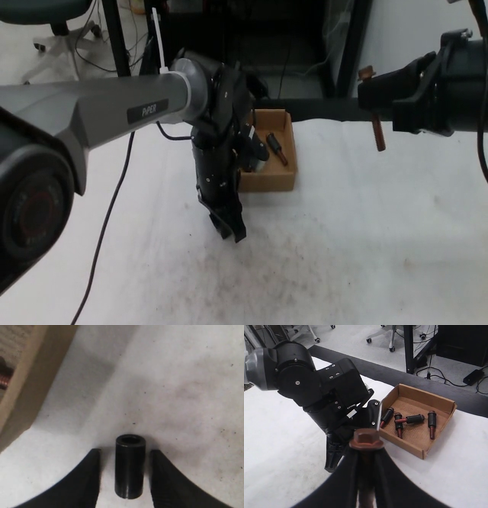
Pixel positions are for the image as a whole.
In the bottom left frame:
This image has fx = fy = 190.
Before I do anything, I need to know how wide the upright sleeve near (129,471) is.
about 1.6 cm
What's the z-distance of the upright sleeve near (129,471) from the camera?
about 10.6 cm
